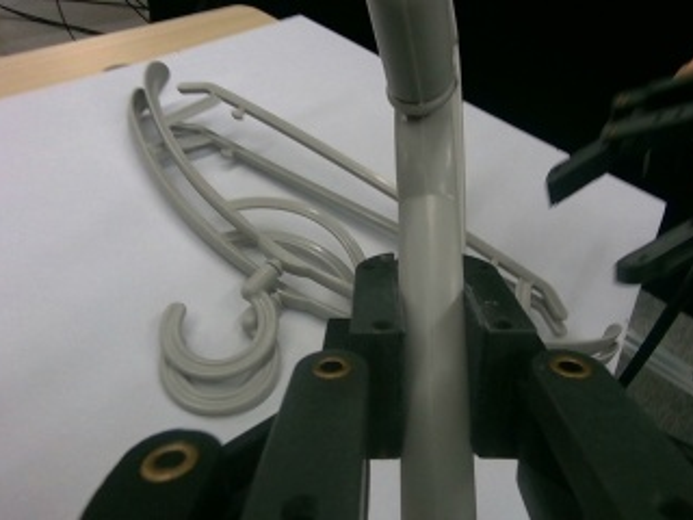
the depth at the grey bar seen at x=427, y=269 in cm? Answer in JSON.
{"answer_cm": 9.6}
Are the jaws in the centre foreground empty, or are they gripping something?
Gripping something
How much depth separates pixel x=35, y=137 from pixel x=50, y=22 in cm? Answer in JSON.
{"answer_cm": 133.6}
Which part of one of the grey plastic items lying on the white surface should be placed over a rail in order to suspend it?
Hook
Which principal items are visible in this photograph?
Grey plastic hangers, black gripper jaws, white-covered table
